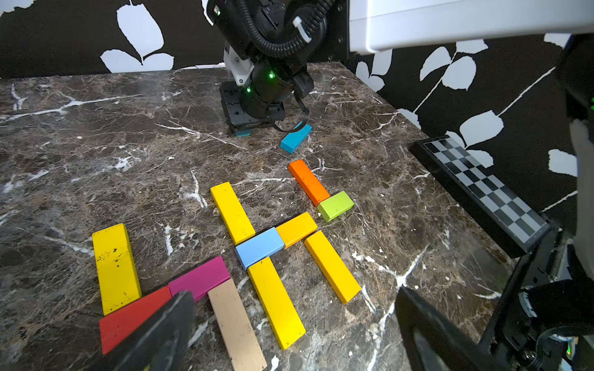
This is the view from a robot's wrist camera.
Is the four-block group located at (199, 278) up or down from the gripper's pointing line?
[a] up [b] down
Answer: b
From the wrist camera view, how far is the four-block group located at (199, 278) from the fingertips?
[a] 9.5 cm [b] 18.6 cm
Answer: b
